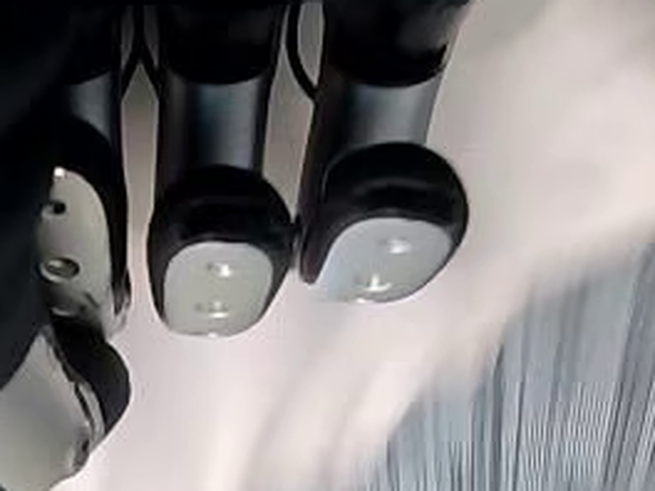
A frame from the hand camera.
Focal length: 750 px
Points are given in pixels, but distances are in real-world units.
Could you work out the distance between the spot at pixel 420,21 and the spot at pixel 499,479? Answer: Roughly 659 millimeters.
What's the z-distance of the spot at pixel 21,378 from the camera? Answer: Roughly 88 millimeters.
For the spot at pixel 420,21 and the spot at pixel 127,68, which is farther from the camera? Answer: The spot at pixel 127,68.
